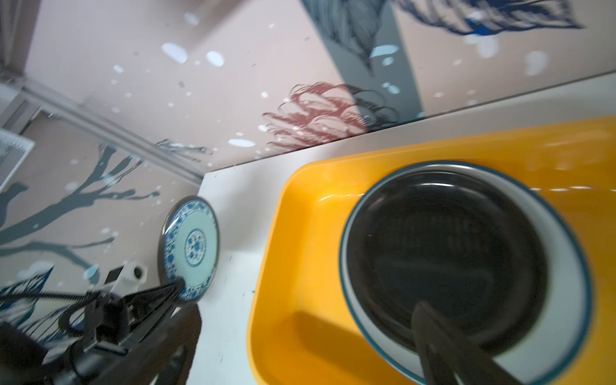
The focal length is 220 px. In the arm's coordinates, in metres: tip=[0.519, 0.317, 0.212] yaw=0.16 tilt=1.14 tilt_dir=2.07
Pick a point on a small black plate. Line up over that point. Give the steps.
Small black plate: pixel (443, 260)
Spot straight below the gripper: (398, 322)
Offset right in the picture ≈ 0.048 m
Offset up in the picture ≈ 0.045 m
Picture right, in the arm's axes = (cos(yaw), sin(yaw)) = (cos(0.16), sin(0.16)) = (0.987, 0.159)
Picture up, in the arm's axes = (-sin(yaw), cos(yaw)) = (-0.159, 0.987)
Move = offset right × picture right + offset up × picture up = 0.048 × (0.987, 0.159) + 0.045 × (-0.159, 0.987) = (0.040, 0.052) m
Goal = tip + move = (0.519, 0.317) + (0.040, 0.052) = (0.559, 0.369) m
Distance to move = √(0.040² + 0.052²) = 0.066 m
Lined up to begin with (within 0.02 m)? 0.066 ≥ 0.02, so no
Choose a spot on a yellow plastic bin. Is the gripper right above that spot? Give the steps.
Yellow plastic bin: pixel (299, 266)
Spot straight below the gripper: (398, 322)
Offset right in the picture ≈ -0.136 m
Offset up in the picture ≈ 0.072 m
Picture right, in the arm's axes = (cos(yaw), sin(yaw)) = (cos(0.16), sin(0.16)) = (0.987, 0.159)
Picture up, in the arm's axes = (-sin(yaw), cos(yaw)) = (-0.159, 0.987)
Move = offset right × picture right + offset up × picture up = -0.136 × (0.987, 0.159) + 0.072 × (-0.159, 0.987) = (-0.146, 0.049) m
Goal = tip + move = (0.519, 0.317) + (-0.146, 0.049) = (0.373, 0.366) m
Distance to move = √((-0.146)² + 0.049²) = 0.154 m
Lined up (within 0.02 m)? 0.154 ≥ 0.02, so no
